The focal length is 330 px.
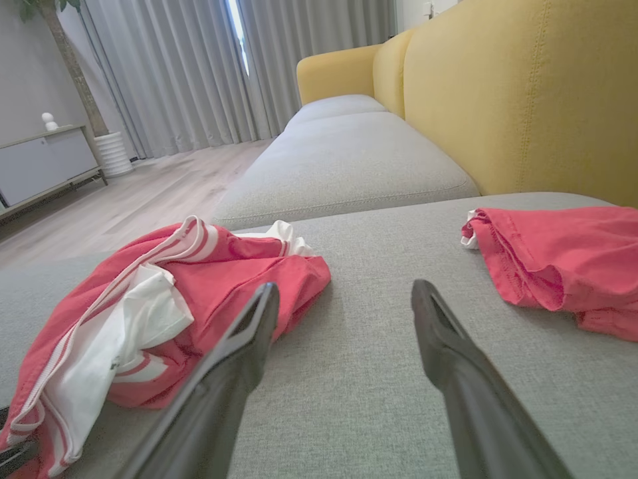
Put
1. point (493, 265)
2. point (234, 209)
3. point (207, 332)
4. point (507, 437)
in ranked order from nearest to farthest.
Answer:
point (507, 437)
point (207, 332)
point (493, 265)
point (234, 209)

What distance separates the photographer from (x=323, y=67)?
103.07 inches

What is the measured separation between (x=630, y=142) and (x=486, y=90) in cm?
25.4

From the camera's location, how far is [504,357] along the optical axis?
0.20 m

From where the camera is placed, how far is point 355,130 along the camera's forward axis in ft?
3.57

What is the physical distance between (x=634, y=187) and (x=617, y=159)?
0.07 m

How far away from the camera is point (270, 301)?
0.330ft

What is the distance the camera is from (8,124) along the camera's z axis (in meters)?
2.46

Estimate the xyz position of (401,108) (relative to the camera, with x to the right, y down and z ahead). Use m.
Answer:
(0.395, -0.623, 1.585)

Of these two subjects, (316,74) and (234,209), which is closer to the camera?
(234,209)

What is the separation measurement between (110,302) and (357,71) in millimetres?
2731

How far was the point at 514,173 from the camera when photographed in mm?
568

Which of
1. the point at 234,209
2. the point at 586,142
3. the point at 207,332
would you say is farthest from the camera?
the point at 234,209

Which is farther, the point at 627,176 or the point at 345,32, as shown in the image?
the point at 345,32

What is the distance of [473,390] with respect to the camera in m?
0.07

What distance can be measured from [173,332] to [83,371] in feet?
0.17

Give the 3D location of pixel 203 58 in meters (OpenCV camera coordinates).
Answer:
(-1.140, -1.777, 3.429)

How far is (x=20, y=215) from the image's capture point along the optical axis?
97.01 inches

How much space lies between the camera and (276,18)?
3252 mm

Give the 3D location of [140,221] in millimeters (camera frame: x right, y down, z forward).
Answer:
(-964, -92, 1844)

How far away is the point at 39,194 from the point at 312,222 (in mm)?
2579

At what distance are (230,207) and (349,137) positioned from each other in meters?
0.47

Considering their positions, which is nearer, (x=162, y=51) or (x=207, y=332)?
(x=207, y=332)
